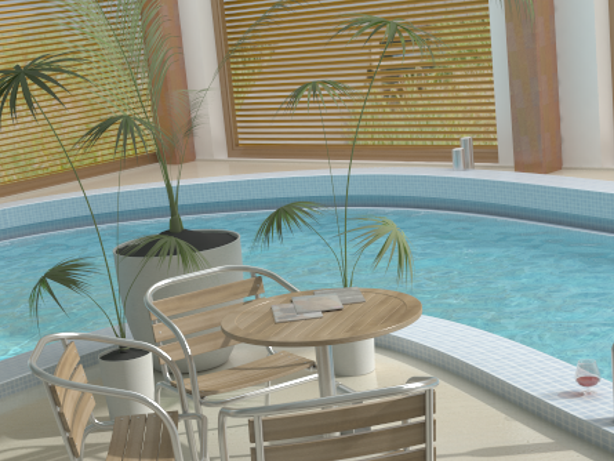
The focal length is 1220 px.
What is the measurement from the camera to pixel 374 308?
4305 mm

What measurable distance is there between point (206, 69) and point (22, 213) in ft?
10.7

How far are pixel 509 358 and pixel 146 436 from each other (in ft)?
6.81

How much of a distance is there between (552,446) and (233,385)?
4.09 ft

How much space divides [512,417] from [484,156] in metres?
7.16

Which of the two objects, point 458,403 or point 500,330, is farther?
point 500,330

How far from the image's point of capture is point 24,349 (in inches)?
311

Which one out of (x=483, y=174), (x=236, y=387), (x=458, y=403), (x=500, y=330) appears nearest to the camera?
(x=236, y=387)

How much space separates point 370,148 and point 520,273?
4.66 m

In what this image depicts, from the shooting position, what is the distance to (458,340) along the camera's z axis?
6074 millimetres

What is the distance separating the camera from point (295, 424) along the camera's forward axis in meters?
3.43

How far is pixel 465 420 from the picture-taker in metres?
5.20

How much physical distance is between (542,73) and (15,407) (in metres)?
6.56

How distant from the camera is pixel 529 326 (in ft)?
24.3

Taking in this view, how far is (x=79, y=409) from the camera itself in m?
4.22

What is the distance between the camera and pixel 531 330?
288 inches

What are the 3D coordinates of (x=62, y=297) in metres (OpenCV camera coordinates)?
(-1.89, 0.52, 9.33)

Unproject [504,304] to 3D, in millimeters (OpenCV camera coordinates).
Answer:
(1237, 471, 7946)

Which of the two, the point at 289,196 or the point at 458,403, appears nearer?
the point at 458,403

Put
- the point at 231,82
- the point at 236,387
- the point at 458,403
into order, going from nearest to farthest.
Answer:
1. the point at 236,387
2. the point at 458,403
3. the point at 231,82

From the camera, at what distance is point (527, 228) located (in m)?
10.2

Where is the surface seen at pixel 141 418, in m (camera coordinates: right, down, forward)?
(-0.61, 0.69, 4.44)
